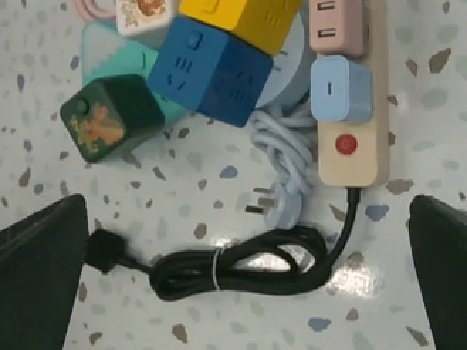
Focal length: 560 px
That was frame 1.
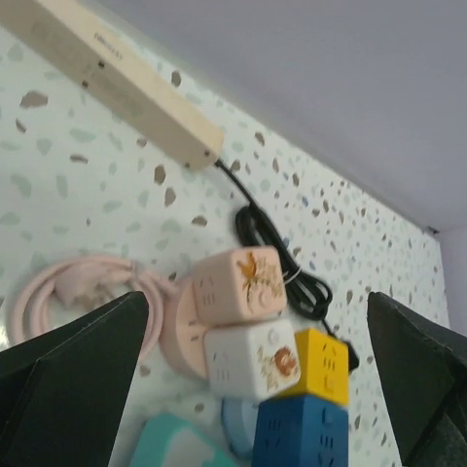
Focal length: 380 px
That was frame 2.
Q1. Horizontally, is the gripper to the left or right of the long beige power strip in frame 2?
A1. right

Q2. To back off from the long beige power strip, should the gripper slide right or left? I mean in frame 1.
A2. left

